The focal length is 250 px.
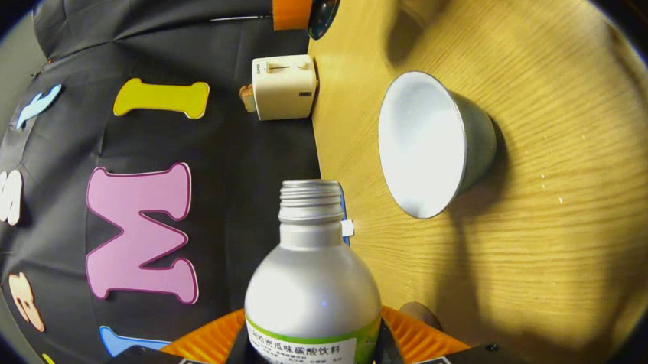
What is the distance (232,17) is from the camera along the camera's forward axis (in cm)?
67.8

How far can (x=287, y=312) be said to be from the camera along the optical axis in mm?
78

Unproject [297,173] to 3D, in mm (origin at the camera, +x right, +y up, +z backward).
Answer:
(-70, 27, -651)

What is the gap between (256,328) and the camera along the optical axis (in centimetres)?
8.2

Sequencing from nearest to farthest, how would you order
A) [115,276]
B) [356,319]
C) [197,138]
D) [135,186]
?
[356,319] < [115,276] < [135,186] < [197,138]

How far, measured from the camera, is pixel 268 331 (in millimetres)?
77

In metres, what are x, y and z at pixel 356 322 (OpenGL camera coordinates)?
(0.014, -0.061, -0.080)

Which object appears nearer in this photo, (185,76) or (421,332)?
(421,332)

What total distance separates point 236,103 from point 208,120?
113mm

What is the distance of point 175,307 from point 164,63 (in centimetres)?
90.2

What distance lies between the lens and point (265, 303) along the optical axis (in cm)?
8.2

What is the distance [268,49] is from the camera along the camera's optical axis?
72.7 cm

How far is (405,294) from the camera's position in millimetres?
236

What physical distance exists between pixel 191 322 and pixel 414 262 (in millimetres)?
501

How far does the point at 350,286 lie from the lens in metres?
0.086

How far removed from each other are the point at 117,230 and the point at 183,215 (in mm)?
182

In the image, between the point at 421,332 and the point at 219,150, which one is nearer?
the point at 421,332

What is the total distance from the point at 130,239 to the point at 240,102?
1.793ft

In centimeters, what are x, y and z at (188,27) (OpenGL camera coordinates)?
(-50.7, 69.1, -65.3)

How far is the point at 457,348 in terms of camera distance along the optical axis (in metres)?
0.070

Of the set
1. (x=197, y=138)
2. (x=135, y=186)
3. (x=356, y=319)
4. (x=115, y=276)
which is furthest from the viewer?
(x=197, y=138)

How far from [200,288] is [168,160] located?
0.370 meters

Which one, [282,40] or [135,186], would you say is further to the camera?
[282,40]
